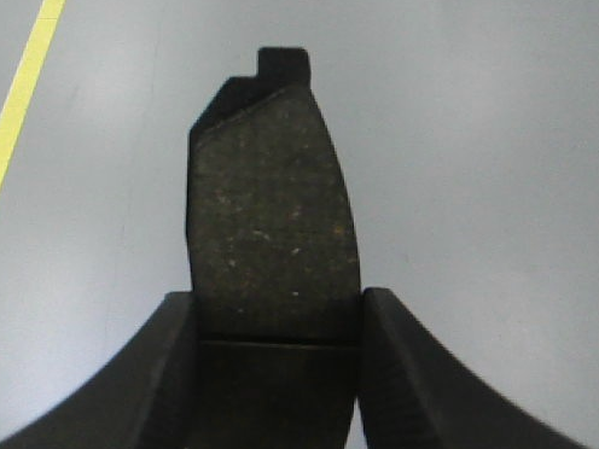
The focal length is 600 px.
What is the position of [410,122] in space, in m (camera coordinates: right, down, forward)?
(0.248, -0.230, 1.344)

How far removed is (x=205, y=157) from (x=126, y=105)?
1.304 meters

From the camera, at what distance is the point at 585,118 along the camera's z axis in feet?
4.439

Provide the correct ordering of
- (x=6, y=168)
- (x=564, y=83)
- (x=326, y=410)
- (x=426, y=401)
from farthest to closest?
(x=564, y=83), (x=6, y=168), (x=326, y=410), (x=426, y=401)

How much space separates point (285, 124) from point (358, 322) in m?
0.052

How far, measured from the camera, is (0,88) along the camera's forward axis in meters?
1.381

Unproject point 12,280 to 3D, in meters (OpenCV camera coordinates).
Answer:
(-0.554, 0.108, 1.158)

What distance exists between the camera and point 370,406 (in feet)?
0.361

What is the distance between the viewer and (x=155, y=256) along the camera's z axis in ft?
3.863

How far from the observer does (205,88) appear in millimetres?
1382

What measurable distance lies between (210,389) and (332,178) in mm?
55

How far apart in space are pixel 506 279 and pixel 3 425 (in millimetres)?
933

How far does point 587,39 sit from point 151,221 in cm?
112.3

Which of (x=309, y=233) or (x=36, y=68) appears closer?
(x=309, y=233)

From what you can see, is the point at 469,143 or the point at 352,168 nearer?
the point at 352,168

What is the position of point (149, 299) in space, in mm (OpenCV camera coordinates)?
(-283, 142, 1134)

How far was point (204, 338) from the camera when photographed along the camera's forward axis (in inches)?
4.58

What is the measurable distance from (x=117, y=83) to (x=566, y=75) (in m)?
1.052

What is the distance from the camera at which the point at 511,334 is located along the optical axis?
1114 millimetres

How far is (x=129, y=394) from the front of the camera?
8.0 centimetres

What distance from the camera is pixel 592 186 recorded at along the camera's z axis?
126.7 cm

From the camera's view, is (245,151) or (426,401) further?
(245,151)

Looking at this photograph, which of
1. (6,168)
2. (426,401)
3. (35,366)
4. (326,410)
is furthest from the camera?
(6,168)
